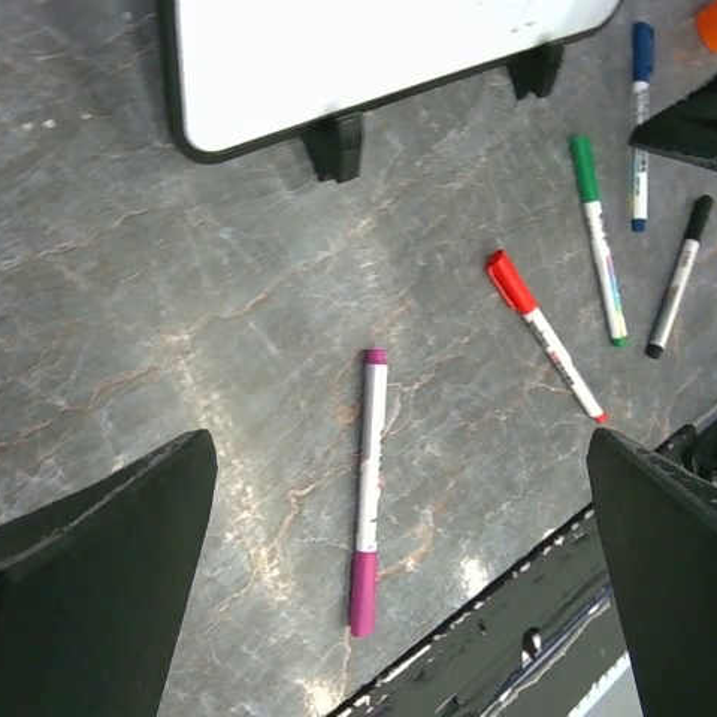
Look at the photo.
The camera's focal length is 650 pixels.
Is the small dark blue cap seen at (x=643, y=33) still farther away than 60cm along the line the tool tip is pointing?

Nope

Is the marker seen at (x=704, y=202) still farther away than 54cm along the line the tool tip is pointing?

Nope

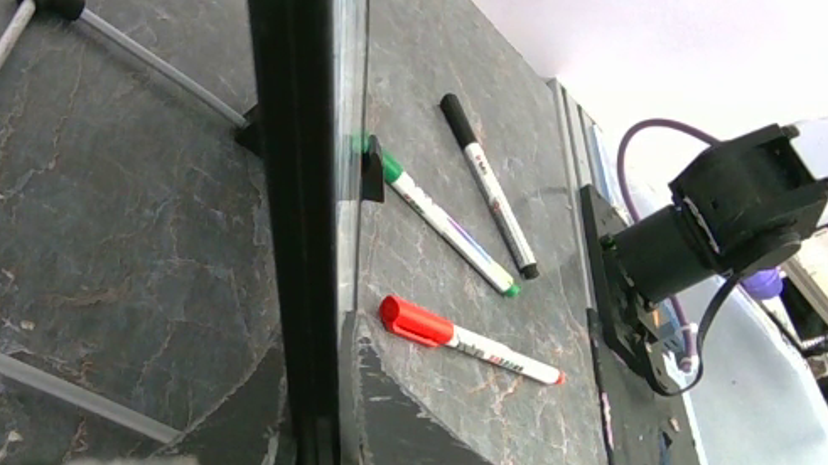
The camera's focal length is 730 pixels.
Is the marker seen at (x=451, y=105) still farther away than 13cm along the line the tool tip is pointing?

Yep

